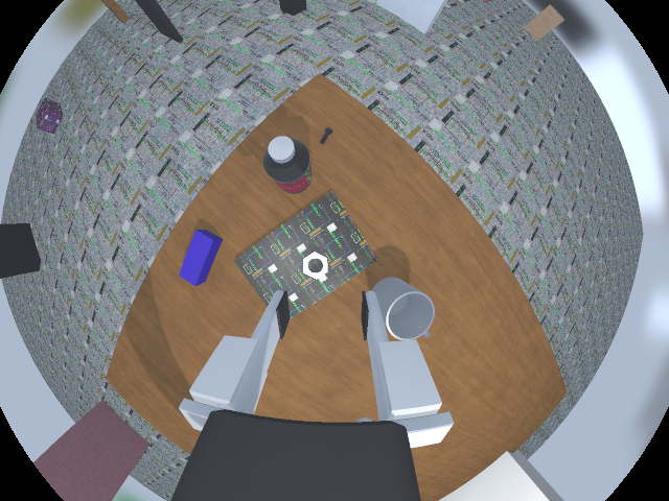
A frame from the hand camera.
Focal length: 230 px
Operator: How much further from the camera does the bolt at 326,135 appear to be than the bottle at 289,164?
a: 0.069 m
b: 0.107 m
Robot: b
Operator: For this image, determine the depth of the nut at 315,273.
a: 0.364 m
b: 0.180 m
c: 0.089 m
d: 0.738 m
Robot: a
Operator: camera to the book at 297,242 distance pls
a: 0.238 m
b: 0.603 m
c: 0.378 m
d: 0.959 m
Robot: c
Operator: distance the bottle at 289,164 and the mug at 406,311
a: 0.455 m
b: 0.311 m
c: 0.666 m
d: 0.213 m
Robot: b
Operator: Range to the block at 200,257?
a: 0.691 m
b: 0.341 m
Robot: b
